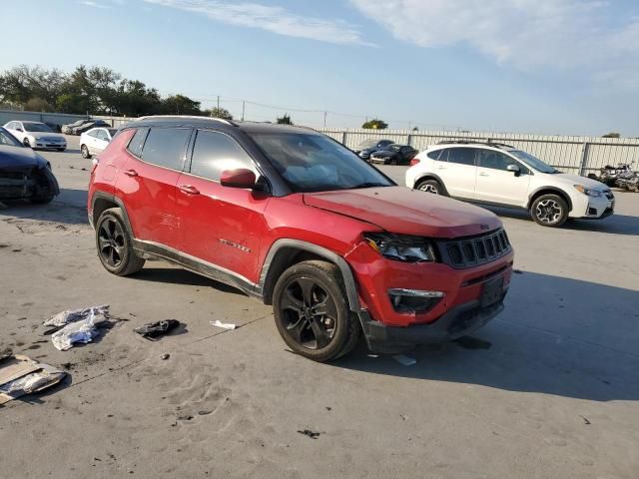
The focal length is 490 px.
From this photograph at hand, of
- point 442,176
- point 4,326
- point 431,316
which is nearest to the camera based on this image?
point 431,316

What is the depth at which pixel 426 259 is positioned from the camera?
132 inches

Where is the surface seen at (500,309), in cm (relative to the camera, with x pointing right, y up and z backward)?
(149, -58, -404)

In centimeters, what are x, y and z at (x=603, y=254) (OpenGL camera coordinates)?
(482, -26, -833)

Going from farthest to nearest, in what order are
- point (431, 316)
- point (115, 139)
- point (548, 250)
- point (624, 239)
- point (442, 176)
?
point (442, 176)
point (624, 239)
point (548, 250)
point (115, 139)
point (431, 316)

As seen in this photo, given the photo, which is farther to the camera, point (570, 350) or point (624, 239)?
point (624, 239)

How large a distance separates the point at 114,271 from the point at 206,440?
3424mm

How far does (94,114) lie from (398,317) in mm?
78376

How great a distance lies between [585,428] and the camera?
10.3 feet

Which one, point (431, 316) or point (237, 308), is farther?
point (237, 308)

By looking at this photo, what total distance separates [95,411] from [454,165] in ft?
36.1

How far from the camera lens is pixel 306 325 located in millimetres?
3814

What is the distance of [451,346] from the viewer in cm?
426

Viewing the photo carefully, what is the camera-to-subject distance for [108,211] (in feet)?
18.3

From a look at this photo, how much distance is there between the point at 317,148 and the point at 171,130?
1.55 m

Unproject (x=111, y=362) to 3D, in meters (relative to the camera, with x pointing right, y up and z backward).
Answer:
(-1.54, -0.91, -3.63)

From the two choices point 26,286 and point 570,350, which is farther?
point 26,286

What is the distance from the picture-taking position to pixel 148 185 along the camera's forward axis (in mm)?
4980

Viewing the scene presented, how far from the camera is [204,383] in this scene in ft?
11.1

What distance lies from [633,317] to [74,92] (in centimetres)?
8360

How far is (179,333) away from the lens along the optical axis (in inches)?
165

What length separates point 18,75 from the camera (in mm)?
72562

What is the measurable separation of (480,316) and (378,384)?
0.94 m
